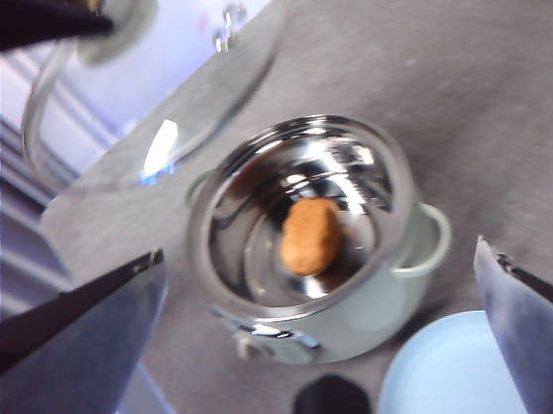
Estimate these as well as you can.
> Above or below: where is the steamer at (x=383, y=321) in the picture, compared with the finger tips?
Below
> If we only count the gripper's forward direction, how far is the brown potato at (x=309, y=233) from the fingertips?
11.3 in
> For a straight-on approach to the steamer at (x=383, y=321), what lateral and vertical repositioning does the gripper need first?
Right by 2.1 in and down by 8.1 in
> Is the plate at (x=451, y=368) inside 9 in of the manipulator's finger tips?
No
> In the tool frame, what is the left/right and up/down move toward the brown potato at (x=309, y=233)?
Left by 0.6 in and down by 5.8 in
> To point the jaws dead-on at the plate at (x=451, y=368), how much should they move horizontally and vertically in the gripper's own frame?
Right by 4.7 in and down by 10.0 in
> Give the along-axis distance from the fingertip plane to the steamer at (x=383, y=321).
8.8 in
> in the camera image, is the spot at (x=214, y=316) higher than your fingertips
No
